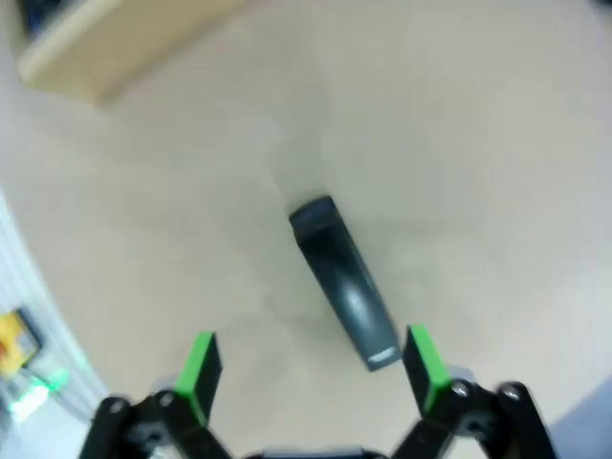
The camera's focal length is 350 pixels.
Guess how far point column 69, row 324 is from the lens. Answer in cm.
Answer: 25.2
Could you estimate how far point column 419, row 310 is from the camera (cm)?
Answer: 24.7
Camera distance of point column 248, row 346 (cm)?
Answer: 25.3
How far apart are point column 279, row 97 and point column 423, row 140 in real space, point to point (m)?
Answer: 0.104
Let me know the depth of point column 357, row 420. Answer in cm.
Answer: 26.3
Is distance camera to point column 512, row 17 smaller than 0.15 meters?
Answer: No.
